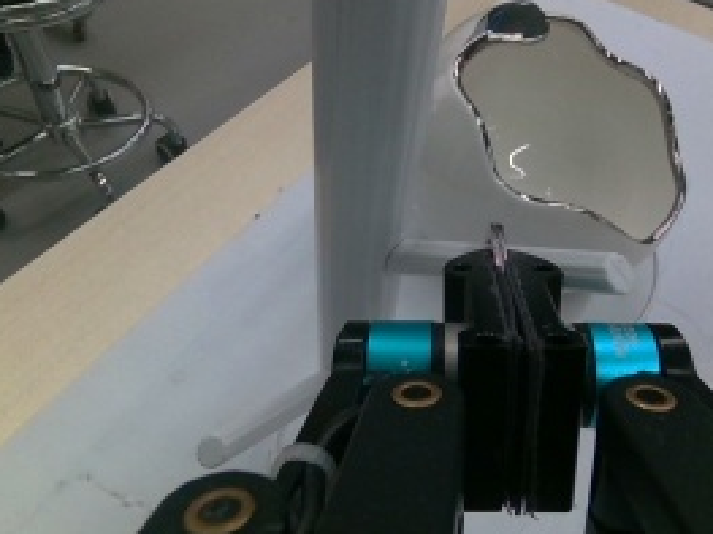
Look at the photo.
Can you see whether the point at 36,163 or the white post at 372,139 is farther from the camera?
the point at 36,163
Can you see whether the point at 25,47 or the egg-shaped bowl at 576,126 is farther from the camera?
the point at 25,47
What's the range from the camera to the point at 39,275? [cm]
31.4cm
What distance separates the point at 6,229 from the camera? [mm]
1153mm
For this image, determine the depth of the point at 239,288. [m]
0.290m
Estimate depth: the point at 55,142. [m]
1.155m
